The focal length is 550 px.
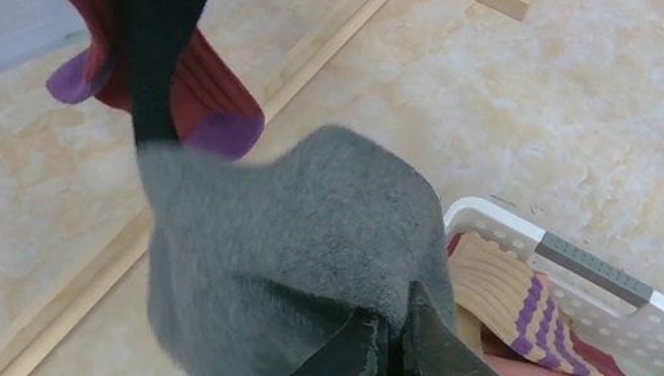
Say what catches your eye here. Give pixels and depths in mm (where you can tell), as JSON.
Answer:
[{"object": "limp grey sock", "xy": [283, 238], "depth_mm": 137}, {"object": "red sock", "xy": [199, 85]}]

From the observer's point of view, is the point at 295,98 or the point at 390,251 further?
the point at 295,98

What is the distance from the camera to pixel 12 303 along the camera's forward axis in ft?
1.409

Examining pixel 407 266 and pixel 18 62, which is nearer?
pixel 407 266

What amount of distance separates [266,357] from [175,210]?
5.3 centimetres

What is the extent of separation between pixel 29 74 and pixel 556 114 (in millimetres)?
496

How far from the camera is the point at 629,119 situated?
51.1 cm

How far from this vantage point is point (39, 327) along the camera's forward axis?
38.8 cm

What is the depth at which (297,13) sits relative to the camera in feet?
1.925

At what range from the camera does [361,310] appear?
118 mm

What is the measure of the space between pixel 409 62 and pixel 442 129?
0.087m

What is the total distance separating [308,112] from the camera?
0.518 metres

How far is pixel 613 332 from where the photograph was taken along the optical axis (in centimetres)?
37.1

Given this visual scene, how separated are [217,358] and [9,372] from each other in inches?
12.12

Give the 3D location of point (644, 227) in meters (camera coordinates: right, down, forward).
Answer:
(0.274, 0.034, 0.450)

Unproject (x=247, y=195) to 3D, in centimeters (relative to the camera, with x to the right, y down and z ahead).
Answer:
(-2.2, 0.2, 15.2)

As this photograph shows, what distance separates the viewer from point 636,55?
0.555 metres

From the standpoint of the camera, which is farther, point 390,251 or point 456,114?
point 456,114
